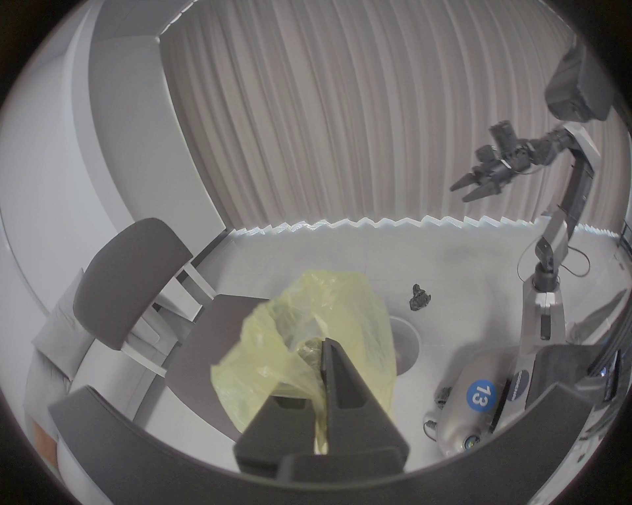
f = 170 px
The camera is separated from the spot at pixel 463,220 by 3.9ft.
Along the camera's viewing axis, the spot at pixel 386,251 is 3.9ft out.
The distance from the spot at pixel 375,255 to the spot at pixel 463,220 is 3.0ft.
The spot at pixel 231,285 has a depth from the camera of 4.3ft.
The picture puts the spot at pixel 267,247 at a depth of 5.3ft.
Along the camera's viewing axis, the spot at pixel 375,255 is 3.9ft out.
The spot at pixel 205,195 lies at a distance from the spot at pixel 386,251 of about 6.7ft.
